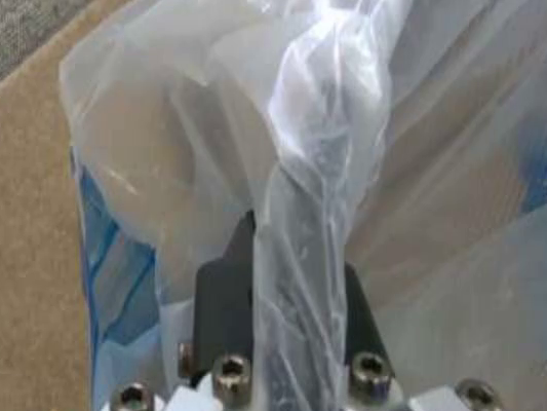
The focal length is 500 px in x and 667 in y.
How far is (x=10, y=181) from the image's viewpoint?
0.429m

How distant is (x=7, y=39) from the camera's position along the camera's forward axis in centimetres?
48.5

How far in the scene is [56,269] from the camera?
41.7 centimetres

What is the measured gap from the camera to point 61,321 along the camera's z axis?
0.402 m

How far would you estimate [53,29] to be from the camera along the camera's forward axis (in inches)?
20.21

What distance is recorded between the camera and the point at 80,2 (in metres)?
0.543

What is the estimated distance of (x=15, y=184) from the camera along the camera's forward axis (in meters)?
0.430

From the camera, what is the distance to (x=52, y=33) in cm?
51.1
